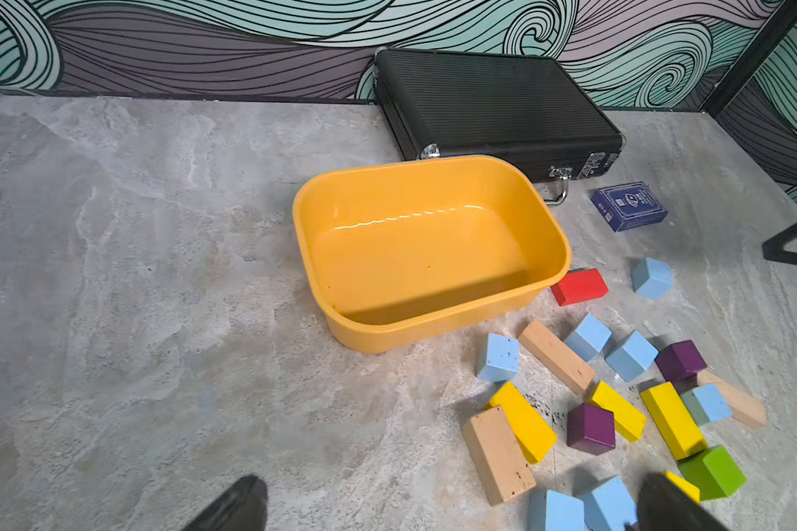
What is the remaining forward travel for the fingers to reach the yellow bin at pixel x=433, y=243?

0.317 meters

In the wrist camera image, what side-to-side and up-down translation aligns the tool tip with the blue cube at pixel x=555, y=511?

right by 0.075 meters and down by 0.176 meters

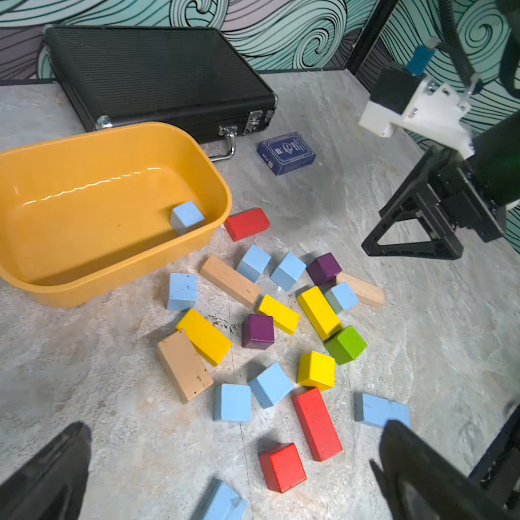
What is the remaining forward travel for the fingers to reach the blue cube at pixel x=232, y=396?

0.134 meters

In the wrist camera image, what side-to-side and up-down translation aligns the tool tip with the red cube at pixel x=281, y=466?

right by 0.043 meters and down by 0.185 meters

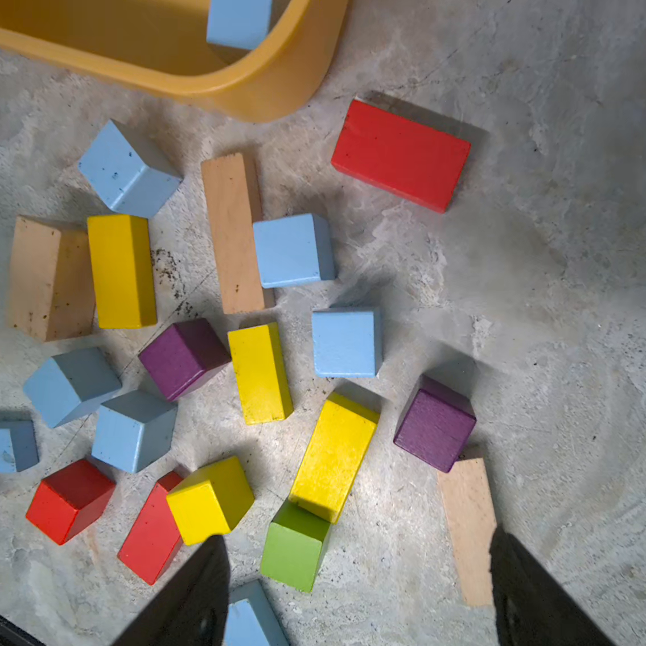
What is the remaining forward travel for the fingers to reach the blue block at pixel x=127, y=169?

0.140 meters

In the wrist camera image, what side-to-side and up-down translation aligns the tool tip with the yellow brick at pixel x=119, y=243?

left by 0.130 meters and up by 0.037 meters

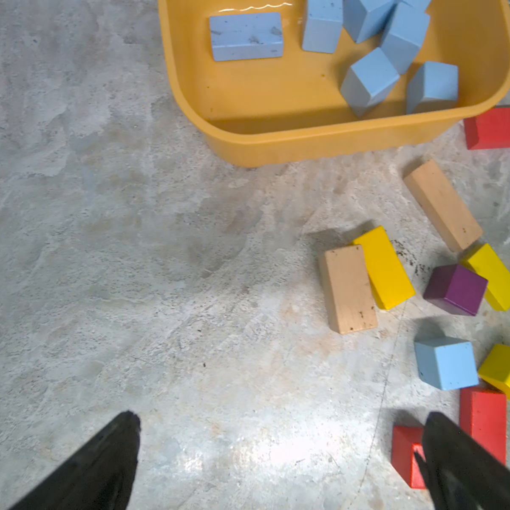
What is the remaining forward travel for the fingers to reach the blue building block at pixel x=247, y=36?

0.233 meters

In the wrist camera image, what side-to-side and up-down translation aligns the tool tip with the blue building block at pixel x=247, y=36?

left by 0.028 meters and up by 0.136 meters

